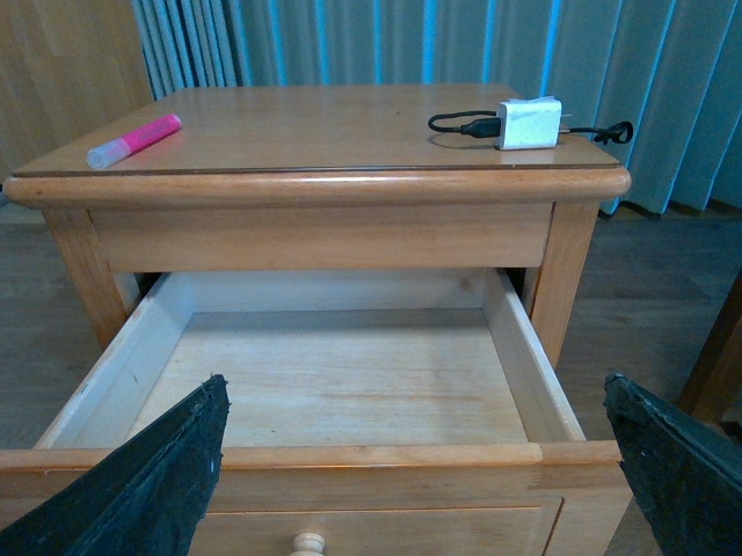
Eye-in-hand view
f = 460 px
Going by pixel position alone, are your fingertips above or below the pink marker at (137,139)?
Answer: In the image, the fingertips are below the pink marker at (137,139).
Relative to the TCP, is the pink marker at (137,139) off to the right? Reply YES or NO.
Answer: NO
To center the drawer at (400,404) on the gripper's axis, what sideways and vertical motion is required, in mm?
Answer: Move the gripper 17 mm right and 231 mm down.
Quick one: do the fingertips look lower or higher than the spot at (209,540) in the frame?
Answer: In the frame, the fingertips appear higher than the spot at (209,540).
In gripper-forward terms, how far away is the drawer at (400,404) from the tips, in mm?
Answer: 227 mm.
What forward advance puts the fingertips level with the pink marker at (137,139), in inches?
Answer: The pink marker at (137,139): 12.8 in.
